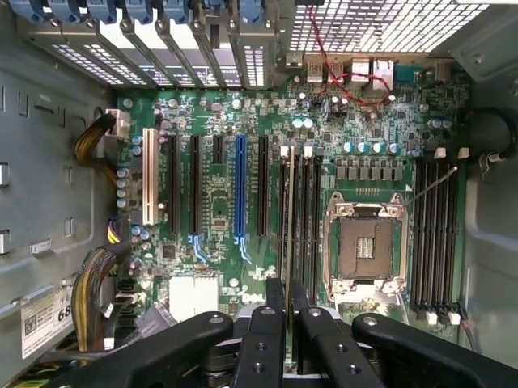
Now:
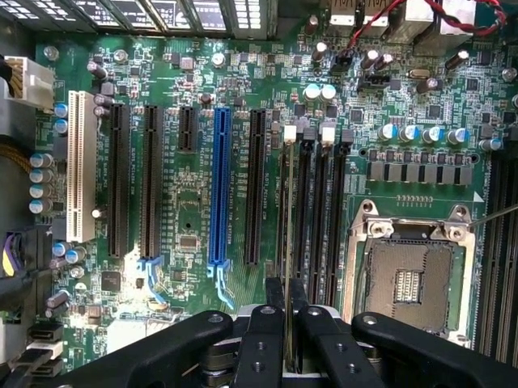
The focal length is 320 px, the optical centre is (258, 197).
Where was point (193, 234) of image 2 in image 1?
[223, 218]
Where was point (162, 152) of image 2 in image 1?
[201, 165]
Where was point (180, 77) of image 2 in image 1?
[212, 115]
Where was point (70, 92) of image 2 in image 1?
[144, 129]
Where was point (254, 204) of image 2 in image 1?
[263, 197]
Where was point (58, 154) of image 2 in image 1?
[133, 168]
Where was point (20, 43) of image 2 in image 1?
[108, 97]
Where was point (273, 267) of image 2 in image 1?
[276, 237]
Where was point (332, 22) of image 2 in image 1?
[308, 80]
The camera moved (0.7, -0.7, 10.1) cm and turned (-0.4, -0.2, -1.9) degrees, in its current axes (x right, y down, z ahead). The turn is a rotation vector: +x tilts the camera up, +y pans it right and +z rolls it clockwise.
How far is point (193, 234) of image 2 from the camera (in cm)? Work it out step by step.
Match in image 1: (223, 218)
Lens distortion: small
Corrected for the turn = (223, 218) rotated by (0.4, 0.2, 1.9) degrees = (224, 215)
Disparity in x = 224 - 193 = 31 px
Pixels from centre = 224 - 258 = -34 px
Depth = (focal length * move right - pixels from centre * move ahead) / disparity = (320 * 0.7 - (-34) * 10.1) / 31 = (224 - (-343.4)) / 31 = 567.4 / 31 = 18.3 cm
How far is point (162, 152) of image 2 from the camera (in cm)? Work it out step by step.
Match in image 1: (201, 165)
Lens distortion: small
Corrected for the turn = (201, 165) rotated by (0.4, 0.2, 1.9) degrees = (203, 161)
Disparity in x = 203 - 162 = 41 px
Pixels from centre = 203 - 258 = -55 px
Depth = (focal length * move right - pixels from centre * move ahead) / disparity = (320 * 0.7 - (-55) * 10.1) / 41 = (224 - (-555.5)) / 41 = 779.5 / 41 = 19.0 cm
